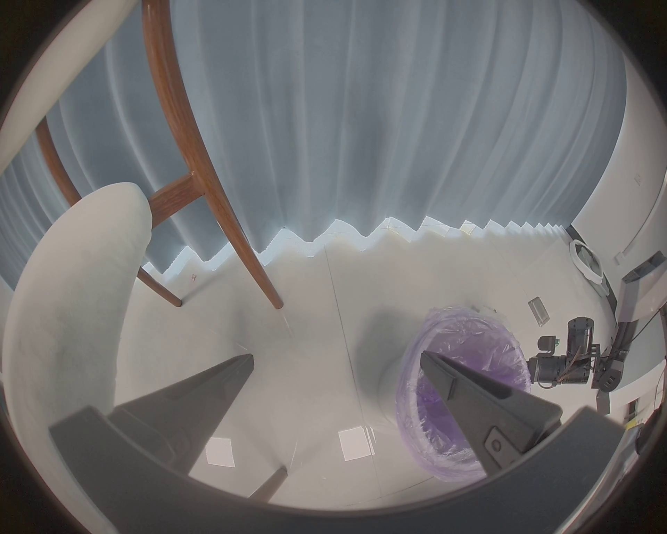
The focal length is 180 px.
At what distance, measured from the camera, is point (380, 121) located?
338 mm

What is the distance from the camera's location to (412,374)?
0.20m

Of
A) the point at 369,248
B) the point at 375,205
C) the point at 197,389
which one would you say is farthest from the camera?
the point at 369,248

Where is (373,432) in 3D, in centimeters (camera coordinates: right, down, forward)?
(9.2, 37.5, 31.5)

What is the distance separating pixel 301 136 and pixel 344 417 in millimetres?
625

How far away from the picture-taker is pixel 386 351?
43.1cm

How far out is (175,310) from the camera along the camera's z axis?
452 millimetres

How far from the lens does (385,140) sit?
36.1 cm

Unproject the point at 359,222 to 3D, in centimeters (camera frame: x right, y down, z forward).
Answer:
(8.9, -15.4, 60.3)

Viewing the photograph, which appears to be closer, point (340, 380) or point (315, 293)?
point (340, 380)

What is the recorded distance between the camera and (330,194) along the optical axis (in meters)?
0.53

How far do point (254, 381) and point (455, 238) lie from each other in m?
0.90

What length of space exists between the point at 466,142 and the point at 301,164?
55.3 centimetres

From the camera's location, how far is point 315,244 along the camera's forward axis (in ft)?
2.09

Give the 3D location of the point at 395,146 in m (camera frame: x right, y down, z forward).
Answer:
(0.151, -0.293, 0.375)

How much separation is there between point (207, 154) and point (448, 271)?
2.374 ft

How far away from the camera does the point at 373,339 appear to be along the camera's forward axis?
1.478ft

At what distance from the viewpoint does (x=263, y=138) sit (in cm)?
37.2

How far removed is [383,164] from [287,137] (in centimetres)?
24.1

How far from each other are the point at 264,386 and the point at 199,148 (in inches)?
18.53

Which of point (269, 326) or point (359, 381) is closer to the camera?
point (359, 381)

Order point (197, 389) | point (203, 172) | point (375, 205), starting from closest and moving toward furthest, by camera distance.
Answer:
point (197, 389) → point (203, 172) → point (375, 205)
